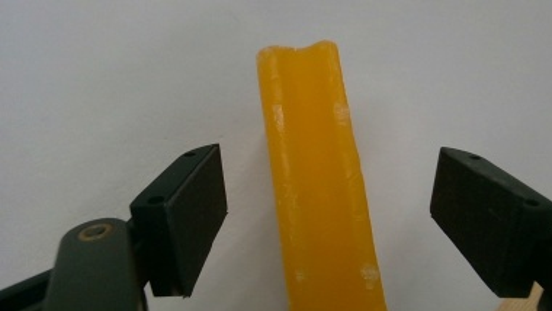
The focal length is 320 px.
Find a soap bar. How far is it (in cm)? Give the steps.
Location: (334, 288)
Edges: (276, 205), (363, 192)
Size in the image = √((363 − 276)² + (205 − 192)²) = 88 px
Physical size ≈ 2.8 cm
Distance from the camera = focal length × physical size ÷ size in the image = 320 × 2.8 ÷ 88 = 10.2 cm
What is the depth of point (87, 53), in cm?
17.2
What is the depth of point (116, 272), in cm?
5.8
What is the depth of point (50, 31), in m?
0.173
